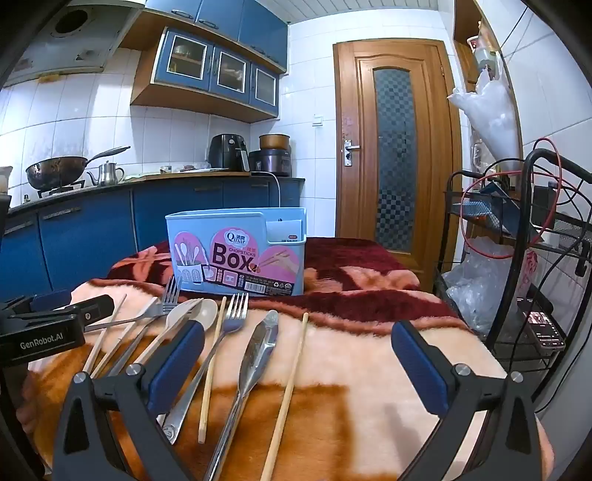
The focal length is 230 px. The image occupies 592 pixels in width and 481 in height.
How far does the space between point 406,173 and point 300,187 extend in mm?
781

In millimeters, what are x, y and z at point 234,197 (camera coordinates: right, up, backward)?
(-316, 305, -1102)

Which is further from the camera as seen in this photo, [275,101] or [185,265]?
[275,101]

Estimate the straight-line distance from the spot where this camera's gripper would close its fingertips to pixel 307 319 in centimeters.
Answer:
10.4

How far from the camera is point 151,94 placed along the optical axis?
78.7cm

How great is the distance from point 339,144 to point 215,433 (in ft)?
5.175

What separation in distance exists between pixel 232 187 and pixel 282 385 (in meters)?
1.070

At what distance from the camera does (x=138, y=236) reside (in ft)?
2.250

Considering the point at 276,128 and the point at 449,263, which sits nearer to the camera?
the point at 449,263

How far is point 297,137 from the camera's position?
5.147 feet

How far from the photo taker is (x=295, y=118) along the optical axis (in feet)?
5.007

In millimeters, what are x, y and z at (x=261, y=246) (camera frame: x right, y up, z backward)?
(-42, 12, -268)

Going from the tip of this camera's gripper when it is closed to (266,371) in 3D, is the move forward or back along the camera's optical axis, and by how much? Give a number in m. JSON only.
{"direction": "forward", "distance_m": 0.030}

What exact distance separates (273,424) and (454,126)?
1639 millimetres

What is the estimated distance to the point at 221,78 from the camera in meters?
1.007

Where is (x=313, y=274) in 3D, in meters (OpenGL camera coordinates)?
(0.026, -0.027, -0.355)

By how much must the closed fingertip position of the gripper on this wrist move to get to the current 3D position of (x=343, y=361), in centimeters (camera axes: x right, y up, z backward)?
(3.7, -4.9, -4.0)

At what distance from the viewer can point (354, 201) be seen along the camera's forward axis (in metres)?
1.424

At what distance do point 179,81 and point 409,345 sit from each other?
135.5cm

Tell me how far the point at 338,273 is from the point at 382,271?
0.250ft

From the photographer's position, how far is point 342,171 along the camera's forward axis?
4.586ft

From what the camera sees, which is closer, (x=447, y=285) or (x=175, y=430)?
(x=175, y=430)

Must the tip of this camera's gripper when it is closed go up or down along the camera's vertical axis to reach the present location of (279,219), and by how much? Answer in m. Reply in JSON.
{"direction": "up", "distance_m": 0.090}

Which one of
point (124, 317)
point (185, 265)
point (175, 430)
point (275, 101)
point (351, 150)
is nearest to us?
point (175, 430)

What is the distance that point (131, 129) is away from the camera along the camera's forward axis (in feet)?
2.918

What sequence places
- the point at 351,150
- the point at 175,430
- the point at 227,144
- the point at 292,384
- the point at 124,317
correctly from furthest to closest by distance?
the point at 351,150 → the point at 227,144 → the point at 124,317 → the point at 292,384 → the point at 175,430

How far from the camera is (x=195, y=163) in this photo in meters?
1.355
